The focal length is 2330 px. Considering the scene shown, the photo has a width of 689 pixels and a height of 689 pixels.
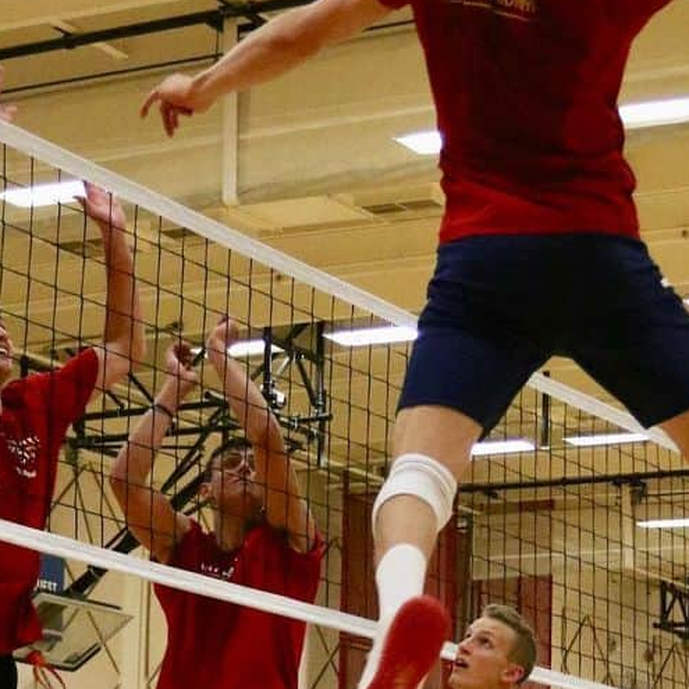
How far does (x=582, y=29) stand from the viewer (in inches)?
165

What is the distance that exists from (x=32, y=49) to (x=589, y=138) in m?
10.3

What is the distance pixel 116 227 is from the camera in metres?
6.60

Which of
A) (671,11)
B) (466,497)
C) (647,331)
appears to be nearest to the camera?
(647,331)

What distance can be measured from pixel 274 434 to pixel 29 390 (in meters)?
0.75

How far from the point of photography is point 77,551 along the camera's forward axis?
6.43m

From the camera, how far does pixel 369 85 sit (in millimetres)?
13234

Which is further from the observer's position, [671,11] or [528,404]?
[528,404]

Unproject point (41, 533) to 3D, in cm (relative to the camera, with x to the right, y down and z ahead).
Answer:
(-80, 50, 622)

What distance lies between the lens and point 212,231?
7.69 m

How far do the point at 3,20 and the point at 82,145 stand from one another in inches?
73.4

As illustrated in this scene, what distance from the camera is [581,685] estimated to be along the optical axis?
26.9 feet

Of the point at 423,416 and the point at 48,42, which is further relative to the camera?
the point at 48,42

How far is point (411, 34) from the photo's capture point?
1322 cm

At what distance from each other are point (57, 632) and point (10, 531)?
46.2 feet

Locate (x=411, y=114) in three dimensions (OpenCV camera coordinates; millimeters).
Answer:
(374, -1287, 13031)

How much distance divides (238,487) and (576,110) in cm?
328

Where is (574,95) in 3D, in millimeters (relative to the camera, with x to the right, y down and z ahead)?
(419, -454, 4227)

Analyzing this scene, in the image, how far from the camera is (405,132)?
13.1 metres

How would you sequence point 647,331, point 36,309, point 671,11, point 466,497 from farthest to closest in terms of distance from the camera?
1. point 466,497
2. point 36,309
3. point 671,11
4. point 647,331

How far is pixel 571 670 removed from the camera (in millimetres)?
29434

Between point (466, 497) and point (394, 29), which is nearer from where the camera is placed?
point (394, 29)

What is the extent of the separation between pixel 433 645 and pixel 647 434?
8.28 feet
